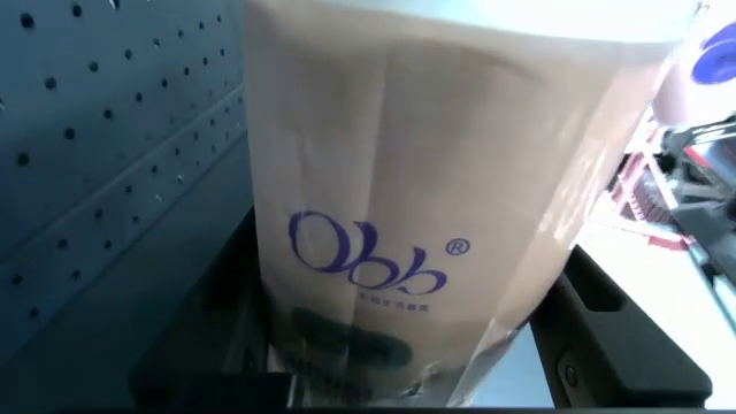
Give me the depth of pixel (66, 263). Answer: Pixel (66, 263) has a depth from the camera of 0.195 meters.
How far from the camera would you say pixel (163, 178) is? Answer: The range from the camera to pixel (163, 178) is 0.263 meters.
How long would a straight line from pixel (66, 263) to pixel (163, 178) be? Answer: A string stretched from pixel (66, 263) to pixel (163, 178) would measure 0.086 meters.
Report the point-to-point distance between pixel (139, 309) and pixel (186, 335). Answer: Between pixel (139, 309) and pixel (186, 335), the distance is 0.176 meters.
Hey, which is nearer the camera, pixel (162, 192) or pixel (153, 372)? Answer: Between pixel (162, 192) and pixel (153, 372), the one that comes first in depth is pixel (153, 372).
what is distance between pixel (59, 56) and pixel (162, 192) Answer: The actual distance between pixel (59, 56) and pixel (162, 192) is close to 0.106 meters.
